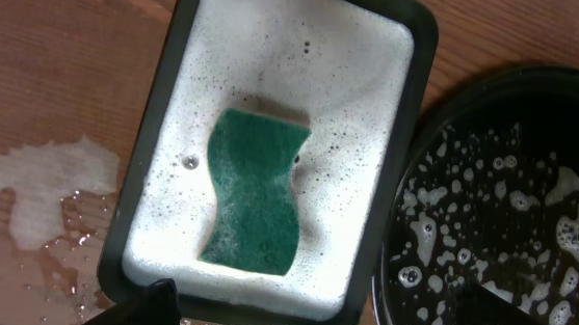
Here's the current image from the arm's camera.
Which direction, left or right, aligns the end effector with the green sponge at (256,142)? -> left
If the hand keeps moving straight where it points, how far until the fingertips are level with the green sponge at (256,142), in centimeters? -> 16.9
